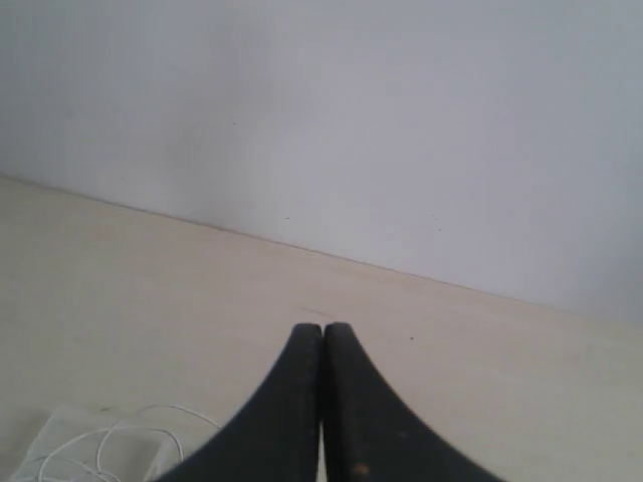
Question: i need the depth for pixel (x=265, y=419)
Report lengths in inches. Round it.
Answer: 3 in

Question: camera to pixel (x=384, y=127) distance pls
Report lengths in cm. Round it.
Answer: 63 cm

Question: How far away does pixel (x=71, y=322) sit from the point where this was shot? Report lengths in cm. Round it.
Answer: 51 cm

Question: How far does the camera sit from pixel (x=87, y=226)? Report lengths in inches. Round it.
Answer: 27 in

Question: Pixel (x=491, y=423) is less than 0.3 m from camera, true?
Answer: No

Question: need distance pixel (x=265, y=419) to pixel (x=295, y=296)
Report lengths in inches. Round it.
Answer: 22 in

